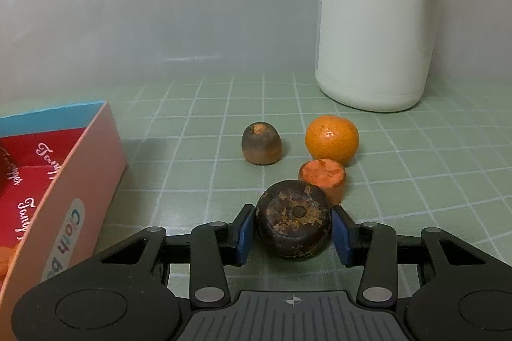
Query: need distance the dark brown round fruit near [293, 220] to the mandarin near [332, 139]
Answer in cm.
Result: Around 7.8 centimeters.
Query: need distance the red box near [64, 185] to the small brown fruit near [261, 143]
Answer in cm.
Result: Around 13.8 centimeters.
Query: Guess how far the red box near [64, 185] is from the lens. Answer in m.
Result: 0.117 meters from the camera.
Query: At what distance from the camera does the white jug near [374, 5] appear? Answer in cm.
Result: The camera is 22.7 centimeters from the white jug near [374, 5].
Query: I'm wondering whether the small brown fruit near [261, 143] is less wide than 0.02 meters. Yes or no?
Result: no
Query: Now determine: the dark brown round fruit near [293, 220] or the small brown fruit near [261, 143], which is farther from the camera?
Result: The small brown fruit is more distant.
